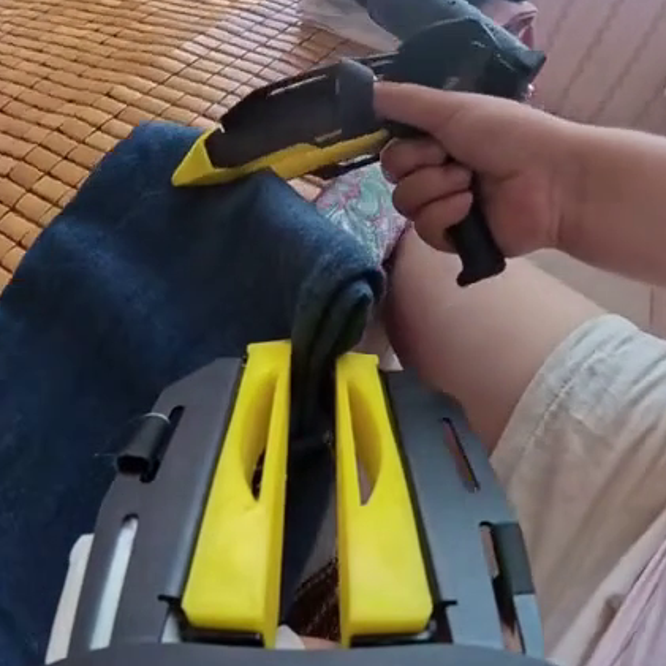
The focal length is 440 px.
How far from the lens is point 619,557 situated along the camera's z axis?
15.6cm

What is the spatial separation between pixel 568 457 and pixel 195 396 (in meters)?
0.185

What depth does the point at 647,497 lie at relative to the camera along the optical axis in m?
0.162

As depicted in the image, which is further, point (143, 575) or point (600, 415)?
point (600, 415)

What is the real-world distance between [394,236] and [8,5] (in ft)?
2.556

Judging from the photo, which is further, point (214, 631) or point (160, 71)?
point (160, 71)

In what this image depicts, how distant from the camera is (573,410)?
0.208 metres

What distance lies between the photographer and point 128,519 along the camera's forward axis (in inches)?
2.76

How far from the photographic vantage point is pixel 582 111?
1.328 m

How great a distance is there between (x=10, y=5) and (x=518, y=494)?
0.957 meters

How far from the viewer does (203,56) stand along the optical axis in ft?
1.492

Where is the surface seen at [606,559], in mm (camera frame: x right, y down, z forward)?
(122, 99, 160)

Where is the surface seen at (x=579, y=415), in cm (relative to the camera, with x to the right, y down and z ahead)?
(12.6, 4.1, 20.4)

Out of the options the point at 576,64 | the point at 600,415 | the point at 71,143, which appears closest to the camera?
the point at 600,415

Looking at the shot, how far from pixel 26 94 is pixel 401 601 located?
588 millimetres

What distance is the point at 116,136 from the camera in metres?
0.374

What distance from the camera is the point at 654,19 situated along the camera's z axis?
3.059ft

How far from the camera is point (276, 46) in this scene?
1.574 feet

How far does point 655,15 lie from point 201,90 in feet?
4.594

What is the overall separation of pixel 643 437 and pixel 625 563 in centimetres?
6.0

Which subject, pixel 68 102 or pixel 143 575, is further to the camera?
pixel 68 102

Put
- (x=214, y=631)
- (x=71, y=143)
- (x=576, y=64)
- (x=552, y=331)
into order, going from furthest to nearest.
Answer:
(x=576, y=64) → (x=71, y=143) → (x=552, y=331) → (x=214, y=631)

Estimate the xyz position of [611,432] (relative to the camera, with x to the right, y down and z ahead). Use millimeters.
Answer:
(136, 48, 189)
